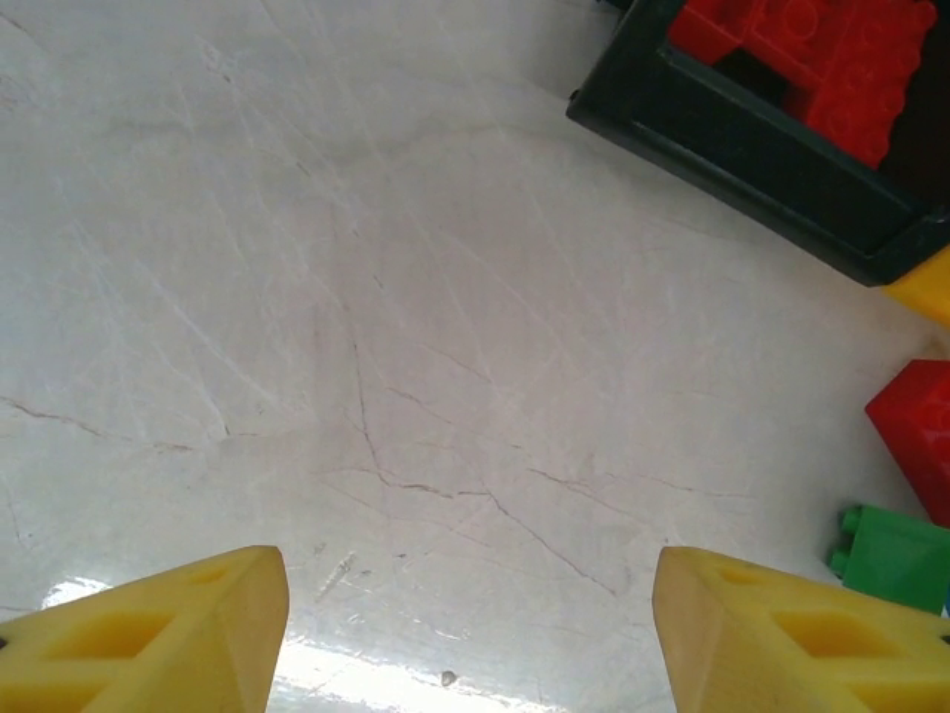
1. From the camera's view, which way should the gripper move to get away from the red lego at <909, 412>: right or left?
left
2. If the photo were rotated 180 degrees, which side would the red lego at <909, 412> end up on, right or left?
left
